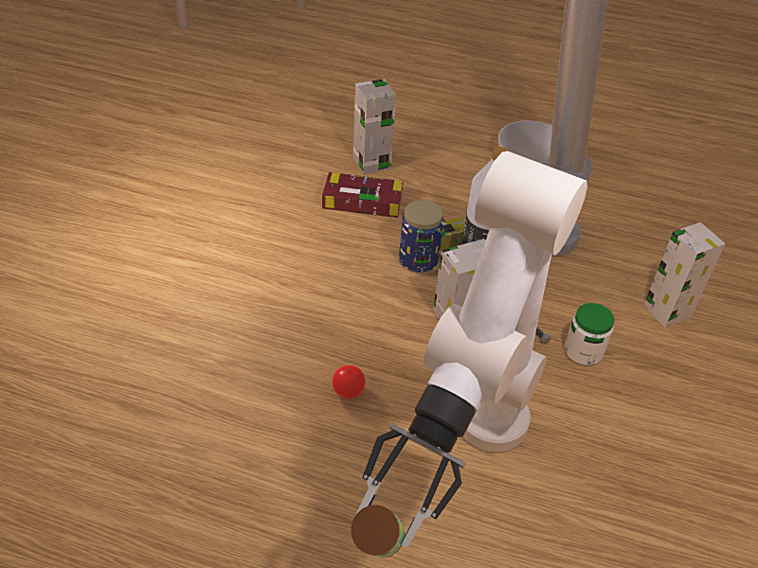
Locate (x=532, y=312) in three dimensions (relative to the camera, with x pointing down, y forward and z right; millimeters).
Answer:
(41, 1164, 218)

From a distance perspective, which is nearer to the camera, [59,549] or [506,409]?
[59,549]

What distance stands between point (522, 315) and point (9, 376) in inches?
36.89

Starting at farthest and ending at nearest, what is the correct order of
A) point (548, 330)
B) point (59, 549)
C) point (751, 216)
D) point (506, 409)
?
1. point (751, 216)
2. point (548, 330)
3. point (506, 409)
4. point (59, 549)

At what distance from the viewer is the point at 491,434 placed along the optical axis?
140.0 centimetres

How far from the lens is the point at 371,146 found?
1906mm

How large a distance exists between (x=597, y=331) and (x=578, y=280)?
0.255 m

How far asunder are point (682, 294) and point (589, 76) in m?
0.459

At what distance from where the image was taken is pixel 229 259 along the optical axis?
1.725 metres

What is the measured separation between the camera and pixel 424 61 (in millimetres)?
2352

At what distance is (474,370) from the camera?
1058 mm

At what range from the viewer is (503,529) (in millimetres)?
1312

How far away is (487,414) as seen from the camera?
138.8cm

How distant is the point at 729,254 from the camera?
1818mm

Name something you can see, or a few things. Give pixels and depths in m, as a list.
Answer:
- jar (421, 236): 1.648 m

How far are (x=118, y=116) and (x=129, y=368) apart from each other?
84.0 centimetres

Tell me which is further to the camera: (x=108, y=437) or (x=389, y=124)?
(x=389, y=124)

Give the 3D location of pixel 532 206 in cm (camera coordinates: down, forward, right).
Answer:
(-9.2, 97.6, 18.4)
